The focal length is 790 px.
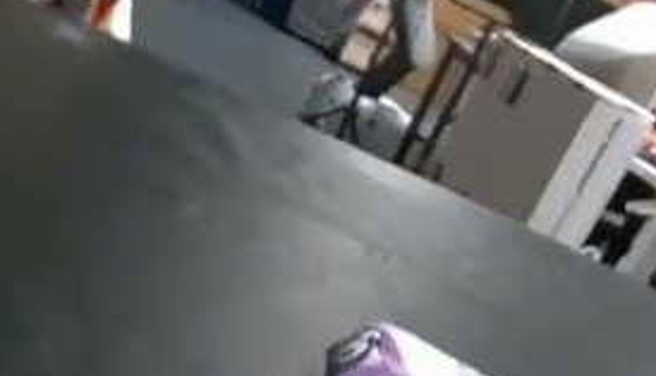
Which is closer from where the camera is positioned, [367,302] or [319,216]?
[367,302]

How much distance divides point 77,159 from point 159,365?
0.452 ft

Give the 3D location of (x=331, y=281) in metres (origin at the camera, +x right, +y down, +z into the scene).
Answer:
(0.002, 0.048, 0.400)

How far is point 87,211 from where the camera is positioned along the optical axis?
0.33 metres

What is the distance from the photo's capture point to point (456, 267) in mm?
526

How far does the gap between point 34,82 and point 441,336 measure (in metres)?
0.25

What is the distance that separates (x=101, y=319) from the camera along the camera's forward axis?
0.878ft

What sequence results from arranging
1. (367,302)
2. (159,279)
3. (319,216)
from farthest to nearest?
(319,216)
(367,302)
(159,279)

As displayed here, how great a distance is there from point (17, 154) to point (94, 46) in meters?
0.19

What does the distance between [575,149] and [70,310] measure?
1.20m

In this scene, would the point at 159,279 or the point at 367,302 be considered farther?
the point at 367,302

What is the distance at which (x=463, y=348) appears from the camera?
0.41 m

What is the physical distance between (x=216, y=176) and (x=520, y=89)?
4.427 feet

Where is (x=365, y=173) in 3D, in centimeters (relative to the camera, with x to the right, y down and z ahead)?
(2.7, -1.0, 59.3)

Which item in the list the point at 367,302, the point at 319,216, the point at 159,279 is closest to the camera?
the point at 159,279

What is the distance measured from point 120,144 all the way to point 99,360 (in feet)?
0.58

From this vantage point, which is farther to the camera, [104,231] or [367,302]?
[367,302]

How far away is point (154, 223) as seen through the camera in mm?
349

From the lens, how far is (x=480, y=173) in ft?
5.49

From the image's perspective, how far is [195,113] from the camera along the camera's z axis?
50.8 centimetres

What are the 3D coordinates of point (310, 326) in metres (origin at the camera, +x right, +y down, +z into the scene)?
(-0.008, 0.061, 0.343)

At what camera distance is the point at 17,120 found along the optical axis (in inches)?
14.36

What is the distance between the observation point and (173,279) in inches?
12.53
